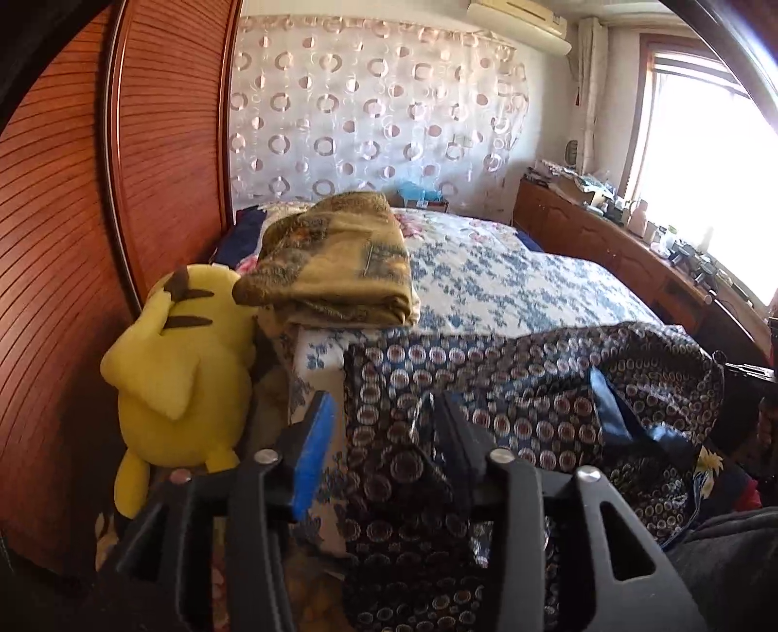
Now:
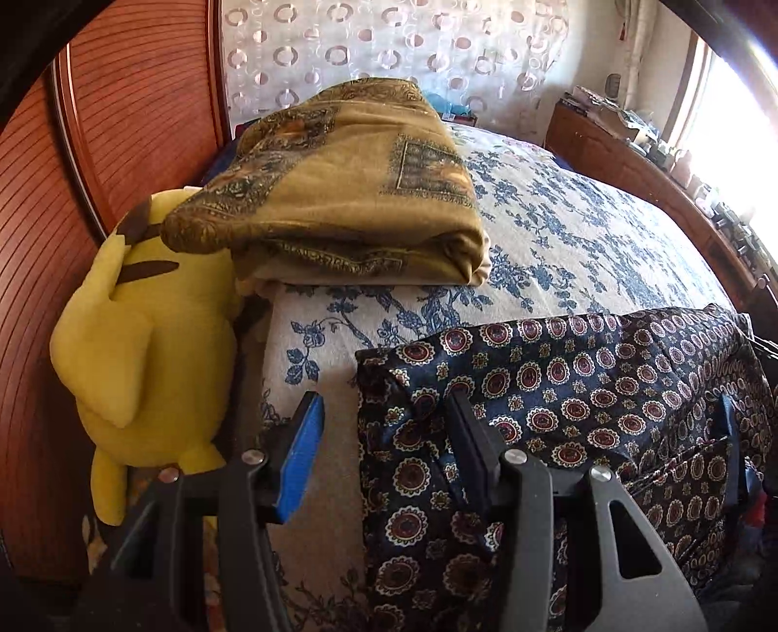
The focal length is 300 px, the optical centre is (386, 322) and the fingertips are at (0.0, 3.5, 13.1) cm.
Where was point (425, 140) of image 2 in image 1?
[384, 242]
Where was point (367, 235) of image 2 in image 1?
[348, 299]
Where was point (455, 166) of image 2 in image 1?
[401, 258]
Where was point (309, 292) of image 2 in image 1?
[316, 331]
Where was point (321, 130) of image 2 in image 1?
[320, 236]
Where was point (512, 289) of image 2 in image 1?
[433, 328]
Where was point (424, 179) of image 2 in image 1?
[380, 268]
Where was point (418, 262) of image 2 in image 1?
[375, 313]
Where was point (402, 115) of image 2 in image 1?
[371, 224]
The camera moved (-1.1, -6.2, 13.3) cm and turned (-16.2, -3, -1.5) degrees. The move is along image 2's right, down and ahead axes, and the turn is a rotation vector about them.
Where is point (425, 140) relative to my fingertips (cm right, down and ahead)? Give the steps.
Match in image 1: (384, 242)
Lens distortion: too large to triangulate
Depth by eye ~ 20.9 cm
Right of the camera ~ 3.2 cm
Down from the camera ~ -14.8 cm
From the fingertips = (right, down, depth) - fingertips = (3.2, -14.8, 20.9) - (0.0, 3.5, 13.1) = (3.2, -18.3, 7.8) cm
Would closing now pinch that exact spot? no
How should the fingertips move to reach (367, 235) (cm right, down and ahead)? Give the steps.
Match in image 1: (348, 299)
Lens distortion: small
With the camera's turn undone = (348, 299) rotated by (16.2, 3, 1.5) degrees = (364, 209)
Disparity in y = 209 - 235 = -26 px
Pixels from centre = 209 - 322 = -113 px
Depth = (focal length * move down - pixels from centre * move ahead) / disparity = (300 * (-6.2) - (-113) * 13.3) / (-26) = (-1860 - (-1502.9)) / (-26) = -357.1 / (-26) = 13.7 cm
Right of the camera = (x - centre x) * depth / focal length = (367 - 386) * 13.7 / 300 = -0.9 cm
Down from the camera = (y - centre y) * depth / focal length = (235 - 322) * 13.7 / 300 = -4.0 cm
From the fingertips = (right, down, depth) - fingertips = (-0.9, -4.0, 13.7) - (0.0, 3.5, 13.1) = (-0.9, -7.5, 0.6) cm
Would closing now pinch that exact spot? no
